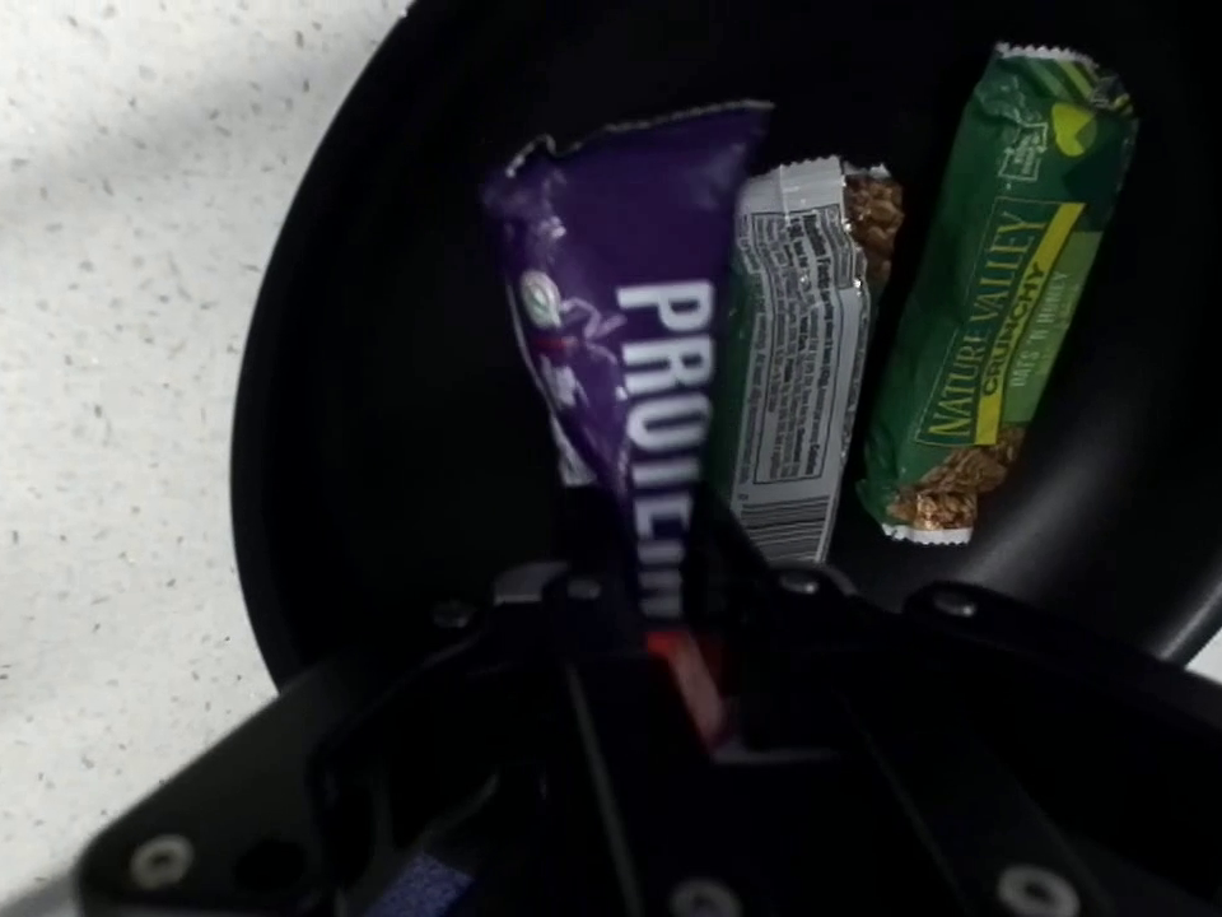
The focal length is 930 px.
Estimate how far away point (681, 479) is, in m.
0.15
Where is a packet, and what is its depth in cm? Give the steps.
Position in the image: (1050, 125)
Opposite edges: (907, 539), (1075, 54)
Span in pixels = sqrt((1075 - 907)^2 + (539 - 54)^2) = 513 px
True span ≈ 13.2 cm
Distance = focal length * true span / span in pixels = 930 * 13.2 / 513 = 23.9 cm
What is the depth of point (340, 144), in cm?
15.1
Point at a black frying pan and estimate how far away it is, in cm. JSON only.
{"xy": [393, 456], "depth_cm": 23.2}
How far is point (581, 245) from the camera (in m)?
0.14
